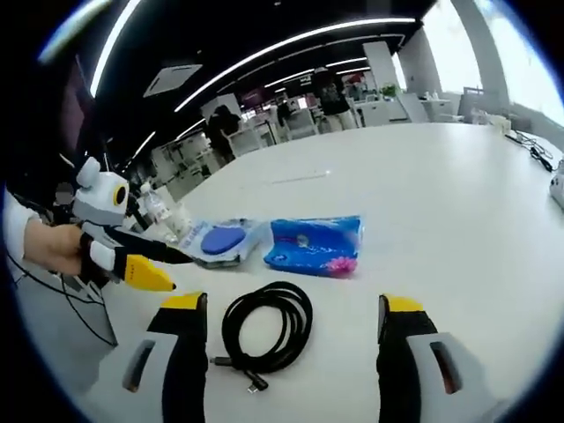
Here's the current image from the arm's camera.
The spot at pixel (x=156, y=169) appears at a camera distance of 4.60 m.
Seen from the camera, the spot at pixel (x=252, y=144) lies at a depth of 2.91 m.
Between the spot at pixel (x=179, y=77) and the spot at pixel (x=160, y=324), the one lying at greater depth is the spot at pixel (x=179, y=77).
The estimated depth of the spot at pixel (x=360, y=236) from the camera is 0.21 m.
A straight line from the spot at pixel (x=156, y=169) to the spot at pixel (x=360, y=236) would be 6.31 m long.
